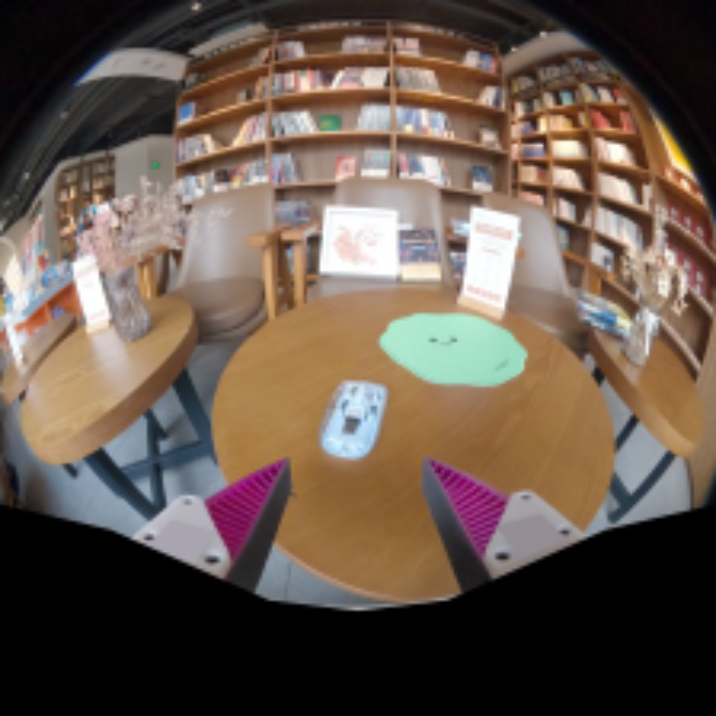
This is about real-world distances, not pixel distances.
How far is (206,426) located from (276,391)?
528mm

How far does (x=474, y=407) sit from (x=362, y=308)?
312mm

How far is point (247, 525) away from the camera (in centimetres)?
8.6

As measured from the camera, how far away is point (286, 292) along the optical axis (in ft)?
4.17

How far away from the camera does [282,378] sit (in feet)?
1.21

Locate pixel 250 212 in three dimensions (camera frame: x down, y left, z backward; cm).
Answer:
(-62.8, 46.7, -103.7)

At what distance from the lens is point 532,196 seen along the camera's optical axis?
2596 mm

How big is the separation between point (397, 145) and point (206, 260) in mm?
1662

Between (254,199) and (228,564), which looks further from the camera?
(254,199)

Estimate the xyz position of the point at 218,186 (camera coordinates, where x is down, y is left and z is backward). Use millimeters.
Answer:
(-1342, 1100, -1696)

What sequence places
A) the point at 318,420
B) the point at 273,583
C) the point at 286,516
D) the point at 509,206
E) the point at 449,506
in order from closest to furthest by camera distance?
the point at 449,506 < the point at 286,516 < the point at 318,420 < the point at 273,583 < the point at 509,206

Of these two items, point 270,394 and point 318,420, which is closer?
point 318,420

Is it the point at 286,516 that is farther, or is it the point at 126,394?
the point at 126,394

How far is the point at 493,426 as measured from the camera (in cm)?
29.5

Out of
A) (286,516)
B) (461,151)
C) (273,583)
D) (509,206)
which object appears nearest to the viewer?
(286,516)

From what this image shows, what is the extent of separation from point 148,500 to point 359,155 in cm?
238.4

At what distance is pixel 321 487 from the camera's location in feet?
0.78

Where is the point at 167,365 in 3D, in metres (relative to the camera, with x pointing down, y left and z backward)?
(0.016, 0.329, -0.402)

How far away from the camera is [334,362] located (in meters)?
0.40

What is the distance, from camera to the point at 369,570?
0.557ft

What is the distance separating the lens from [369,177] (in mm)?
1041

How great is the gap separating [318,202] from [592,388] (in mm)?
2207

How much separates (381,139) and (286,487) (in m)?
2.24
